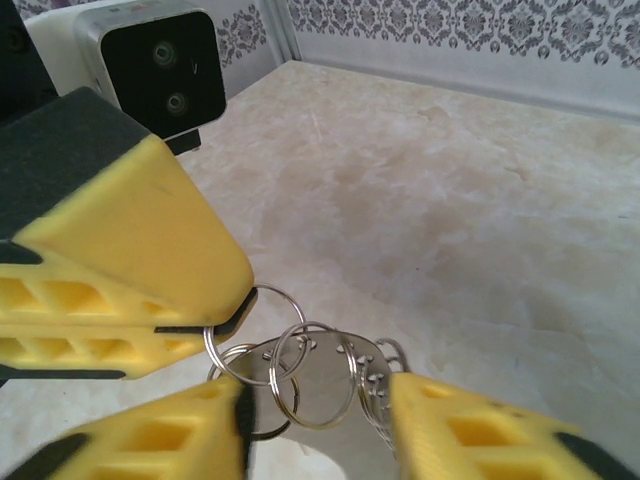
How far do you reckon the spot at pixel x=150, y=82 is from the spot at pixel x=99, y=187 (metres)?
0.086

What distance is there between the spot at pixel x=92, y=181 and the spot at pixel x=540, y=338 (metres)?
0.297

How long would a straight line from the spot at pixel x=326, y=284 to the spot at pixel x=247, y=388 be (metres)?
0.276

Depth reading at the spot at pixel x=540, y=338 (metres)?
0.277

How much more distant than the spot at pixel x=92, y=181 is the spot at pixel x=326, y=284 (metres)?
0.292

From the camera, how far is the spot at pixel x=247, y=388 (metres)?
0.087

